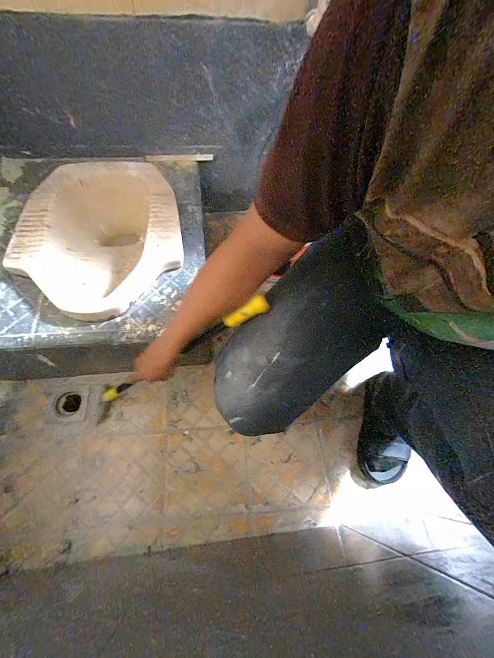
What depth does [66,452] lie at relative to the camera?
1.986 ft

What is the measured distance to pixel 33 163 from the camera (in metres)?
0.78

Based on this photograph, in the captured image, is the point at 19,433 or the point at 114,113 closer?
the point at 19,433

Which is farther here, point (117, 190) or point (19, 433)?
point (117, 190)

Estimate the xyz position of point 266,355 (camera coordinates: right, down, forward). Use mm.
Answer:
(31, 48, 426)

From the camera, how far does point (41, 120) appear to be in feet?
2.30

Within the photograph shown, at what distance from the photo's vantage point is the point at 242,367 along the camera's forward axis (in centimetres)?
43.5

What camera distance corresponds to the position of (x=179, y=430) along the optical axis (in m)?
0.66

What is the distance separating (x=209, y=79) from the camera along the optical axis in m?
0.71

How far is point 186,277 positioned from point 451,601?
26.19 inches

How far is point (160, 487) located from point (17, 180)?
955 mm

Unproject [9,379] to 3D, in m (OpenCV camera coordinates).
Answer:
(-0.627, 0.138, 0.644)

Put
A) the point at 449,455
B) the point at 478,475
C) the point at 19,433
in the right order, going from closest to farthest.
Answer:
the point at 478,475, the point at 449,455, the point at 19,433

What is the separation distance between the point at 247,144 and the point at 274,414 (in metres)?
0.80

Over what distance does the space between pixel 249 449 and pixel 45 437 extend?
519mm

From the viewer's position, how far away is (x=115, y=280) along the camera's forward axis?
2.148 ft

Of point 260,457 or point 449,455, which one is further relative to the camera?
point 260,457

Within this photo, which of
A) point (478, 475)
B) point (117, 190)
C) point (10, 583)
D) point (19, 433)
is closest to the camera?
point (478, 475)

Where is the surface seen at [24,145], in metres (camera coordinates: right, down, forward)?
(-0.634, -0.516, 0.740)

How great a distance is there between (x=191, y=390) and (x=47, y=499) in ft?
1.34

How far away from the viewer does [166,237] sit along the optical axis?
637 millimetres

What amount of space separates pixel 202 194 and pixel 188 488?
82.8 centimetres

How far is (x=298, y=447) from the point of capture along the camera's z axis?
666 mm
